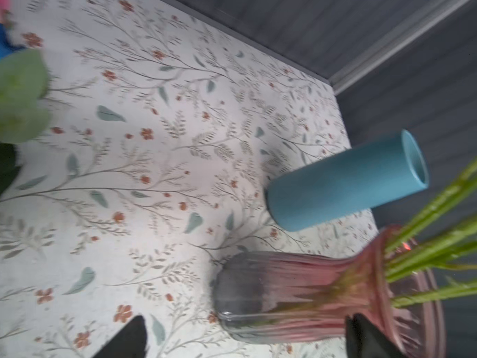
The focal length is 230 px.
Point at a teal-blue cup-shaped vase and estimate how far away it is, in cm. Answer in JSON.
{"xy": [379, 171], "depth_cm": 27.0}
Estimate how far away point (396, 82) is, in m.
0.66
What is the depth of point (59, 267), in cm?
21.5
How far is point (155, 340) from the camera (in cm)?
24.6
